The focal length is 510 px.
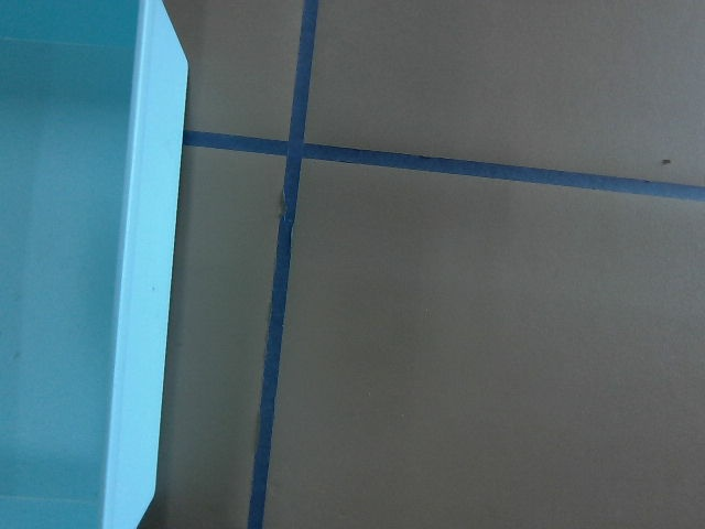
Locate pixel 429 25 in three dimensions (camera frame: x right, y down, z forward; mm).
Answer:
(53, -166, 356)

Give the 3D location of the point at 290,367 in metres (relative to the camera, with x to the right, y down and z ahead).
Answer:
(-0.043, 0.071, 0.347)

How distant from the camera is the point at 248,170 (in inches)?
13.72

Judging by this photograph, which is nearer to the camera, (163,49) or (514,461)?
(163,49)

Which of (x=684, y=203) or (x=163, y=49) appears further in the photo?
(x=684, y=203)

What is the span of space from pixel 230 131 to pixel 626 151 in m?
0.278

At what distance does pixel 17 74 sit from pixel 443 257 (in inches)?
12.34

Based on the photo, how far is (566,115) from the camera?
359mm

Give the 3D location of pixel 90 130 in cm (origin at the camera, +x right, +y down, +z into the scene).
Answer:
(-17.7, -8.9, 34.2)

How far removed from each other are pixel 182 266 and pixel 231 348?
0.065m

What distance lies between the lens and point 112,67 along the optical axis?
1.127 feet

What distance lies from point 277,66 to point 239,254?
5.18 inches

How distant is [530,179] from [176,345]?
26.9 cm

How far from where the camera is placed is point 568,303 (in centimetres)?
35.7

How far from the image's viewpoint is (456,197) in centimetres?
35.5

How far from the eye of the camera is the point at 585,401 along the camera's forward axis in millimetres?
356

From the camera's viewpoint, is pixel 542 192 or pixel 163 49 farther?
pixel 542 192

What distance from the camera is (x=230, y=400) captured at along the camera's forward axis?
345mm

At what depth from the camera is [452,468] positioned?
0.351 metres

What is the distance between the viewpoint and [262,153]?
0.349m

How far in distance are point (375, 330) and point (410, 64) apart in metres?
0.186
